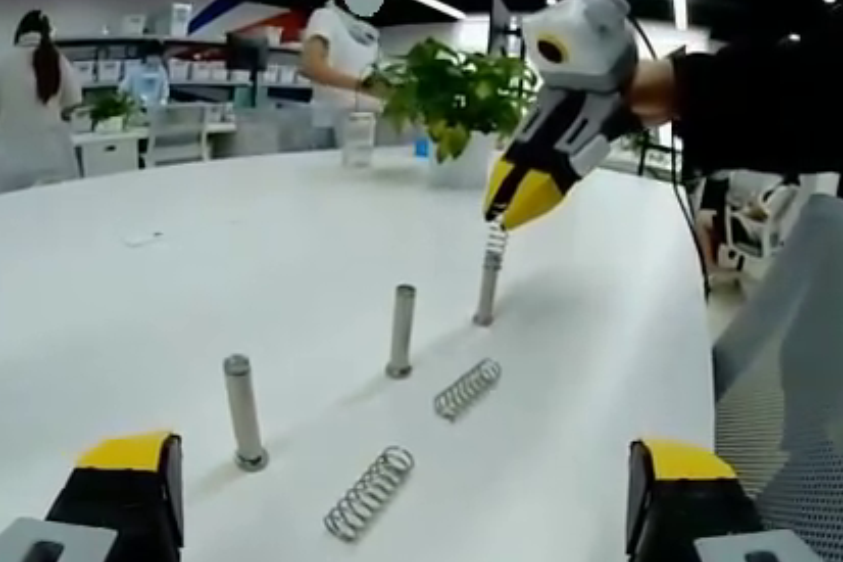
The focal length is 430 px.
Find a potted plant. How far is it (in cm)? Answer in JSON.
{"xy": [468, 99], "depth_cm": 85.1}
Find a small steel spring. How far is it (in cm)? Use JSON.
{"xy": [480, 379], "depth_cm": 26.0}
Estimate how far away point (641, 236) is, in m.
0.685
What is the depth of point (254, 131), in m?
2.898
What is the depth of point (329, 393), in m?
0.240
